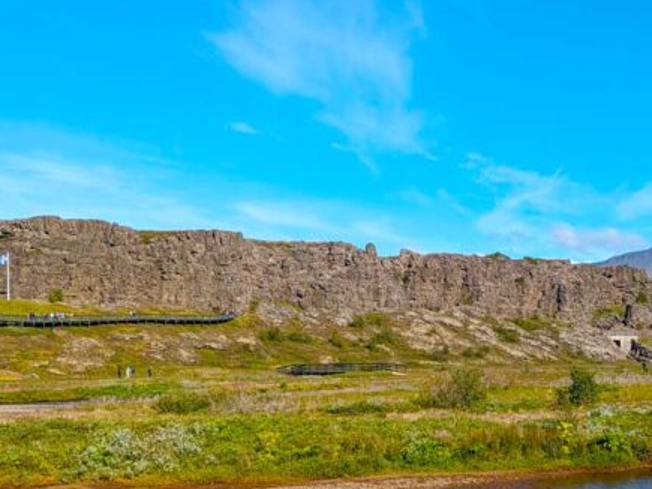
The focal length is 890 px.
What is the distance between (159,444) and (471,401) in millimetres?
23576

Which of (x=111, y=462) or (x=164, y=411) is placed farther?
(x=164, y=411)

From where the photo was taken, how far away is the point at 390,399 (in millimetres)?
61252

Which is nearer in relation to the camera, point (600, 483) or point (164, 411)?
point (600, 483)

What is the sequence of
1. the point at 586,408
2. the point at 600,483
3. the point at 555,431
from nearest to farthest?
the point at 600,483 → the point at 555,431 → the point at 586,408

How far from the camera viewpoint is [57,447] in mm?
42140

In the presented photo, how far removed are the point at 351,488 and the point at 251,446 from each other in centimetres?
829

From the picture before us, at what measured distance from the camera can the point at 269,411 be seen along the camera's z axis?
5526 centimetres

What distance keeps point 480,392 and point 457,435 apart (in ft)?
64.5

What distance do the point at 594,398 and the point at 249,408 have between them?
73.2 ft

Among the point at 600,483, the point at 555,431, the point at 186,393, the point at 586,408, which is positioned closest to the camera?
the point at 600,483

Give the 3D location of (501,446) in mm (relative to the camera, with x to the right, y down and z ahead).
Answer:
(8055, 9325, 39931)

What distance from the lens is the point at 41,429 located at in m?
46.8

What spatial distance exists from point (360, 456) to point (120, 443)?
10.7m

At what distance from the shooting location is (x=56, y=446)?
42.5m

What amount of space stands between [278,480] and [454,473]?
745cm

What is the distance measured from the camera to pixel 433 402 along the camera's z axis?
2272 inches

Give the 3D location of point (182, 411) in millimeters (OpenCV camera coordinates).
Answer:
(-8805, 10583, 57479)

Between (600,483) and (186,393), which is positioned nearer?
(600,483)

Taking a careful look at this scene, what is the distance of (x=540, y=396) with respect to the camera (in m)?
63.5

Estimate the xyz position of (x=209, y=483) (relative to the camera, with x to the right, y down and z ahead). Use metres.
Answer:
(-4.77, 10.04, 37.92)

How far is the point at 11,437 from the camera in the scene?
147 feet

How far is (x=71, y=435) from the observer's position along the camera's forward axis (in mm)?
44795
